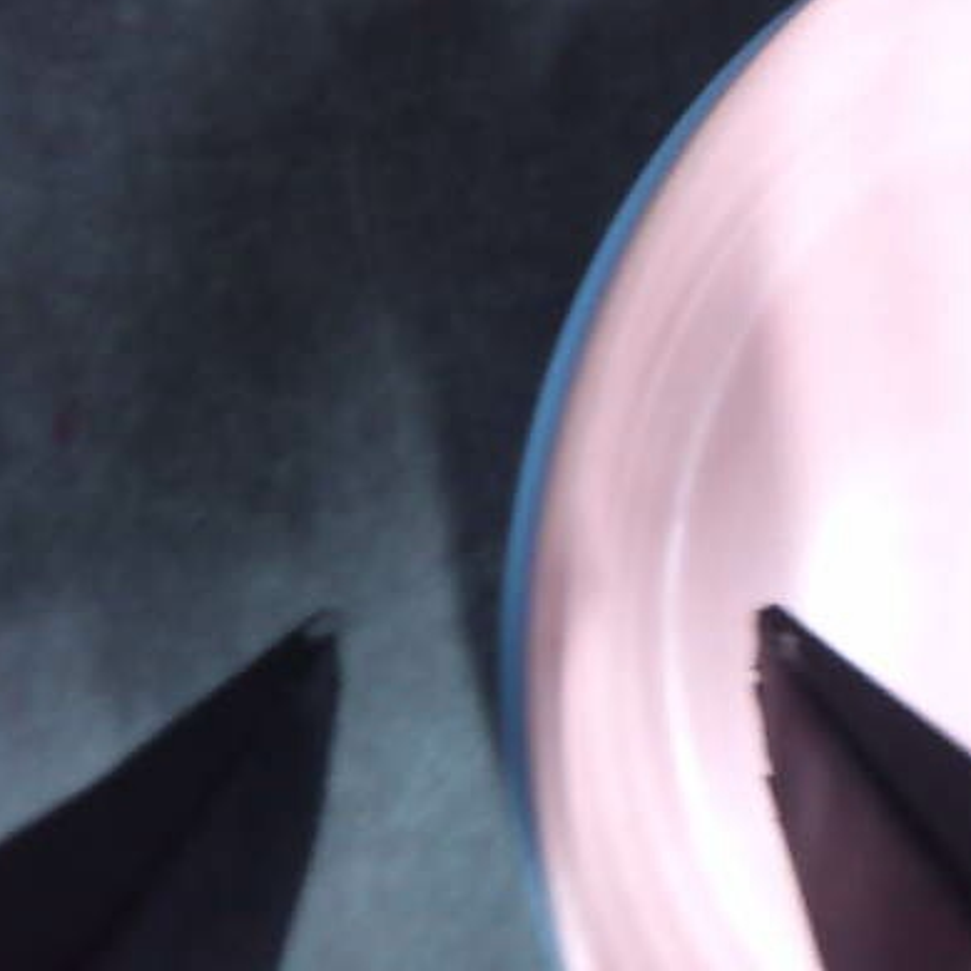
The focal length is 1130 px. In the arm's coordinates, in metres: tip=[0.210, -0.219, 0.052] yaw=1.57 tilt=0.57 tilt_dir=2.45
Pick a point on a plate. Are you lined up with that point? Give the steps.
Plate: at (932, 424)
Spot straight below the gripper: (541, 639)
Gap right in the picture ≈ 0.073 m
Gap up in the picture ≈ 0.024 m
Picture right, in the arm's axes = (cos(yaw), sin(yaw)) = (cos(1.57), sin(1.57)) = (0.001, 1.000)
Picture up, in the arm's axes = (-sin(yaw), cos(yaw)) = (-1.000, 0.001)
Move = gap right · picture right + gap up · picture up = 0.073 · (0.001, 1.000) + 0.024 · (-1.000, 0.001) = (-0.024, 0.073) m
New position = tip + move = (0.210, -0.219) + (-0.024, 0.073) = (0.186, -0.146) m
Length of the move = √((-0.024)² + 0.073²) = 0.077 m
Lined up (within 0.02 m)? 0.077 ≥ 0.02, so no
